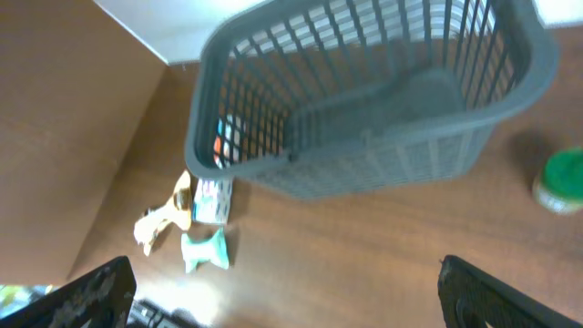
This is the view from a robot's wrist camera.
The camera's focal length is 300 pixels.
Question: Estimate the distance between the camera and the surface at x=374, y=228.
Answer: Estimated at 0.543m.

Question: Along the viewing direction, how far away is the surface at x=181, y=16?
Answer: It's about 0.827m away.

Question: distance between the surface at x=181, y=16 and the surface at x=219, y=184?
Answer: 0.504m

